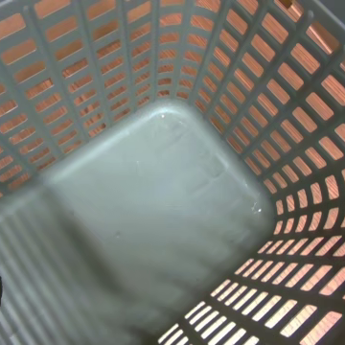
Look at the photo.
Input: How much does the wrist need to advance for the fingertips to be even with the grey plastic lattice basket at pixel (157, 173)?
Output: 28.8 centimeters
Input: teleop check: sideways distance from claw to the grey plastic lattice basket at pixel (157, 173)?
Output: 1.2 centimeters to the left
